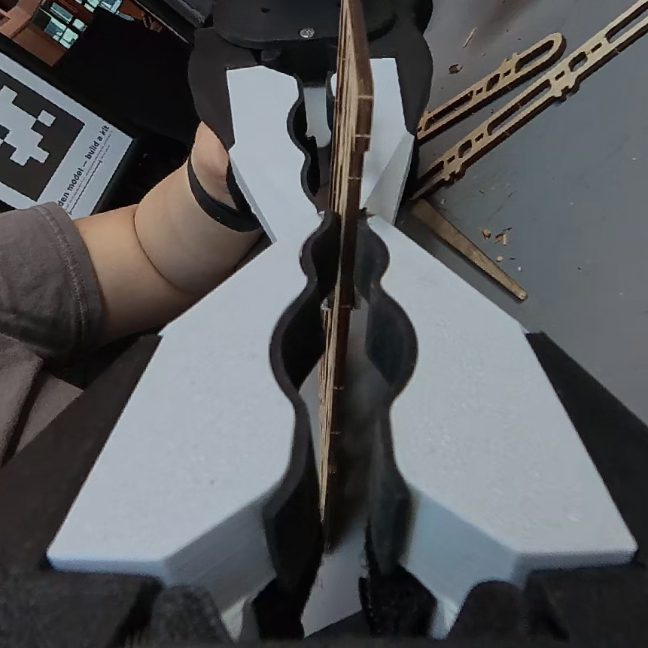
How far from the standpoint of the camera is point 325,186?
26.3 centimetres

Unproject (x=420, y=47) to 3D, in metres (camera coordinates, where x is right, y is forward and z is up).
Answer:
(0.037, 0.220, 0.107)

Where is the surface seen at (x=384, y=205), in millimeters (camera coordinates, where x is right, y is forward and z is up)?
(19, 187, 38)

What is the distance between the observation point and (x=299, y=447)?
0.078 metres

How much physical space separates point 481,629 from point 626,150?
0.176 meters

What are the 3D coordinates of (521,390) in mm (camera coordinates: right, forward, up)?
(28, 85, -9)

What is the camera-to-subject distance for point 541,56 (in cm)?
25.1

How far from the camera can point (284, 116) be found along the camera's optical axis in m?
0.204

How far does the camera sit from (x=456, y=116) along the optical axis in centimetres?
28.3

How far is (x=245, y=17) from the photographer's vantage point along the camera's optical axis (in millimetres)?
229

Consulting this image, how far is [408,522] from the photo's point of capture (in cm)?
7.2

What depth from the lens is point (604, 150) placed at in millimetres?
196

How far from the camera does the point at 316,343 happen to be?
0.361 ft
